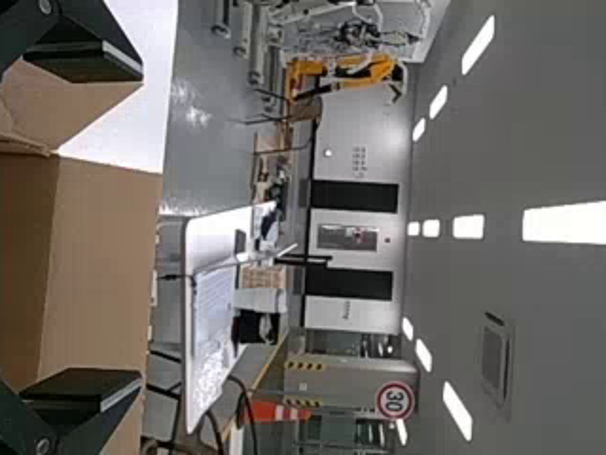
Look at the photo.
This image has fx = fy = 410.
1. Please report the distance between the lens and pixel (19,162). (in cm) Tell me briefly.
Pixel (19,162) is at a depth of 28 centimetres.
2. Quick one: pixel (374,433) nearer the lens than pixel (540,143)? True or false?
false
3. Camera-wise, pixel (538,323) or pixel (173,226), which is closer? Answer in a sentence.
In this photo, of pixel (538,323) and pixel (173,226), the one closer to the camera is pixel (173,226).
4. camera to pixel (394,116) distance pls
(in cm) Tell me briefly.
The camera's distance to pixel (394,116) comes out to 871 centimetres.
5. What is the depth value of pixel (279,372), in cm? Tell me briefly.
Pixel (279,372) sits 796 centimetres from the camera.
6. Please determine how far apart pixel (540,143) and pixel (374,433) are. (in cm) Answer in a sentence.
A straight line from pixel (540,143) to pixel (374,433) would be 875 centimetres long.
